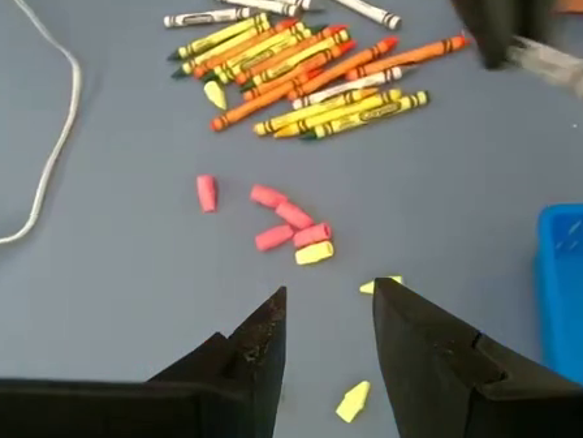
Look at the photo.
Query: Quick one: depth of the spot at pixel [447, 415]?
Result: 6.6 centimetres
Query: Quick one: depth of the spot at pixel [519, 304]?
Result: 24.6 centimetres
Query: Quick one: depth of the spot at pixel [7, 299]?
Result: 32.6 centimetres
